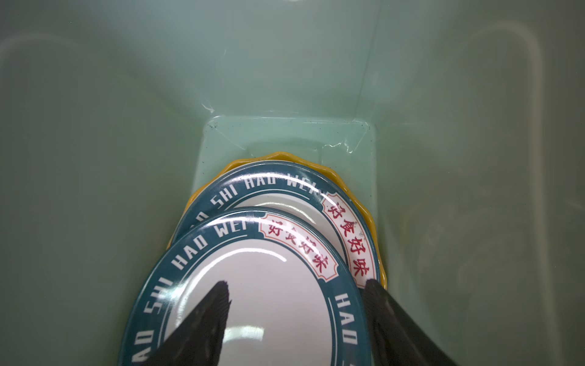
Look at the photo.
A crop window starts centred on the image; to bring it closer to the plastic bin seen at (94, 127), should it slide right or left? Answer in JSON. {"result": "left"}
Which border of the image, right or left, is farther from the plastic bin seen at (94, 127)? Answer in JSON. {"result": "right"}
